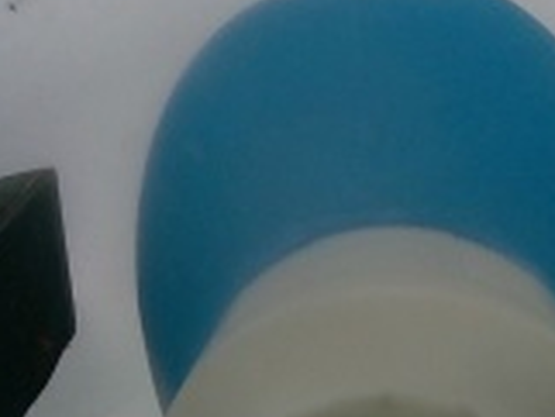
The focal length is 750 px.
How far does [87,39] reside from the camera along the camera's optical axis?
0.226 metres

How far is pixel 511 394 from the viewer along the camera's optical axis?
2.42 inches

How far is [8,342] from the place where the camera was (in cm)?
8.6

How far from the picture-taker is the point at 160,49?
225 mm

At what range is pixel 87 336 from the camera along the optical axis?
0.257 meters

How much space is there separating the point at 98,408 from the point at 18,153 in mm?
91

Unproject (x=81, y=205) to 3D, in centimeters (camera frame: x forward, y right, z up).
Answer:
(24.3, -6.2, 0.1)

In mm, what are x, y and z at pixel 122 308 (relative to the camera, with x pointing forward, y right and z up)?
(253, -50, -32)

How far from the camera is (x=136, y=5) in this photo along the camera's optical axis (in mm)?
221

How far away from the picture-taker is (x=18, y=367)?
0.089 meters

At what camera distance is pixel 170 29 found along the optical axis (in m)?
0.223

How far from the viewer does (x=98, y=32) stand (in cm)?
22.5

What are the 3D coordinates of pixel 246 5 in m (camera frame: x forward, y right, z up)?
(0.218, -0.009, 0.060)
